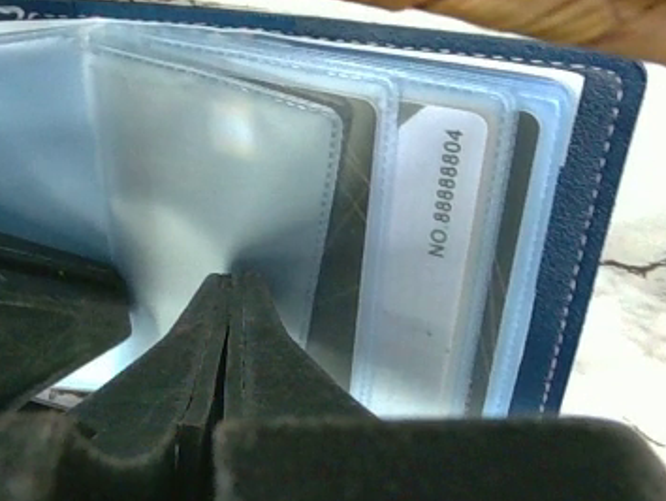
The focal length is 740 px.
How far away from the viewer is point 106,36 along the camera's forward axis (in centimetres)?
13.4

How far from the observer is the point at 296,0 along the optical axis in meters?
0.127

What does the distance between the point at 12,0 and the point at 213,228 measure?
0.198 ft

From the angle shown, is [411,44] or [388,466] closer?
[388,466]

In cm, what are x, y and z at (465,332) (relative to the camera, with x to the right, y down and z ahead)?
(2.5, 1.5, 14.4)

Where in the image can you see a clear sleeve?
(206,181)

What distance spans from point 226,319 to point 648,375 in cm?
8.5

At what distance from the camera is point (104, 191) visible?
0.152 metres

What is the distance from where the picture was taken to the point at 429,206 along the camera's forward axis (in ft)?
0.434

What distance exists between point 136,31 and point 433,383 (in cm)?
9.0

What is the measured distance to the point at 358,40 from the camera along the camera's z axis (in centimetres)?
12.8

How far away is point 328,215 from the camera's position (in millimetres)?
139

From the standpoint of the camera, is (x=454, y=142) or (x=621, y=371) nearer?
(x=454, y=142)

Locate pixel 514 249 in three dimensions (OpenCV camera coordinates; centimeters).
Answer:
(3.2, 0.0, 13.3)

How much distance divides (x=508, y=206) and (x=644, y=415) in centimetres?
5.7

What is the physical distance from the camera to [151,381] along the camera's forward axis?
0.090 meters

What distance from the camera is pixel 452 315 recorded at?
143 mm

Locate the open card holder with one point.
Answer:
[606, 210]

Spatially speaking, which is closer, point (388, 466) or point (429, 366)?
point (388, 466)
